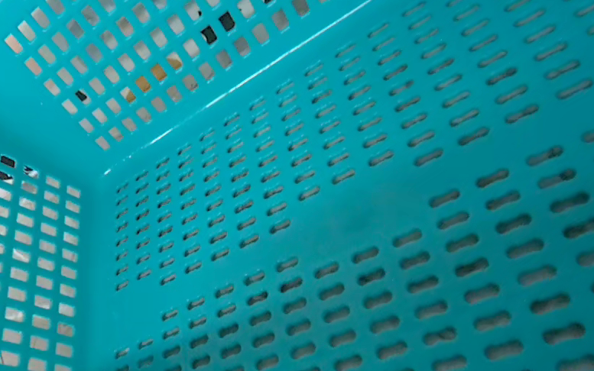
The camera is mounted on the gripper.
Operator: Is the spot at pixel (x=34, y=168) out past 19 cm from the camera?
Robot: Yes
Operator: Tell me if the spot at pixel (x=229, y=202) is beyond 60 cm from the camera.
Robot: No
Operator: please estimate depth for the spot at pixel (x=300, y=272)
Roughly is fine.
Robot: 21 cm
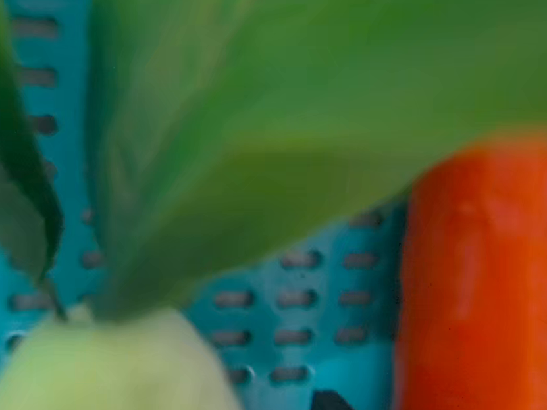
Operator: Is the spot at pixel (x=233, y=368) out past 20 cm from the camera?
Robot: No
Operator: Tell me if the spot at pixel (x=444, y=302) is beyond 4.5 cm from the camera.
Robot: Yes
Operator: please estimate depth for the spot at pixel (x=85, y=87)
Roughly is fine.
Robot: 8 cm
